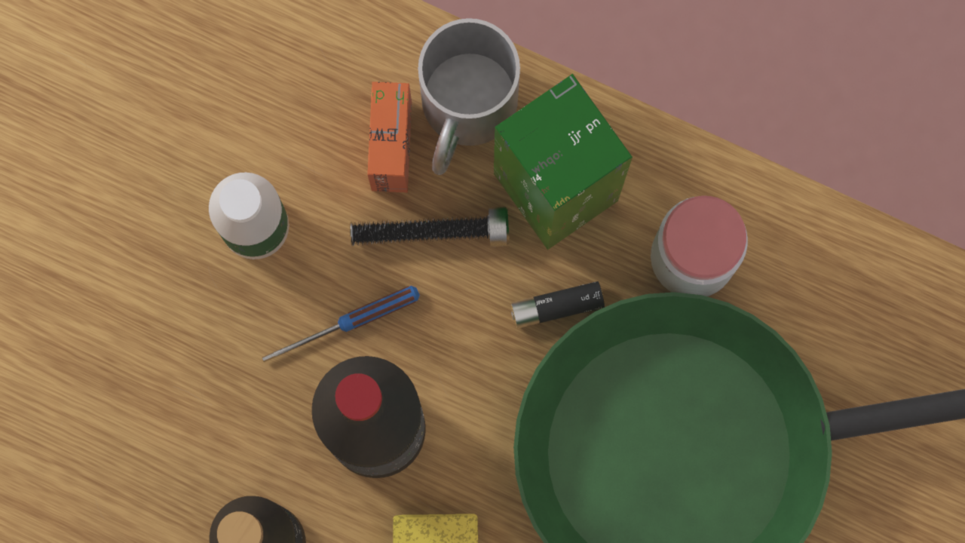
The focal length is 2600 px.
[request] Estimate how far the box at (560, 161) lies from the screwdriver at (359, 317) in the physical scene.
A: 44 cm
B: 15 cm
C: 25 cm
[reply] C
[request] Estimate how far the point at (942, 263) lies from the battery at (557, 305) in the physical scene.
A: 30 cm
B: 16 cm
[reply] A
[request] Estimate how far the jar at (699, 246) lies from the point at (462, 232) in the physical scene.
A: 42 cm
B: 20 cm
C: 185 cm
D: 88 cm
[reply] B
